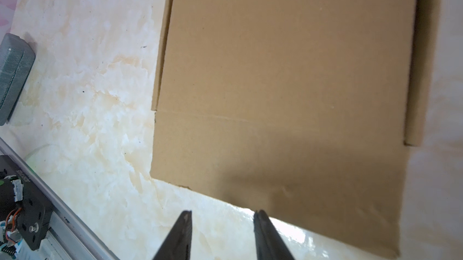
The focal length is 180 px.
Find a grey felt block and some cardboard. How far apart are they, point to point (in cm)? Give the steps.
Grey felt block: at (13, 63), depth: about 32.7 cm
Cardboard: at (280, 99), depth: about 10.2 cm
Gap across the image: about 41.3 cm
Depth gap = 32.7 - 10.2 = 22.5 cm
Distance = sqrt(gap across the image^2 + depth gap^2) = sqrt(41.3^2 + 22.5^2) = 47.0 cm
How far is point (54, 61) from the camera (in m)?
0.314
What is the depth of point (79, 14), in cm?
29.2
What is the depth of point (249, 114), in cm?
10.8
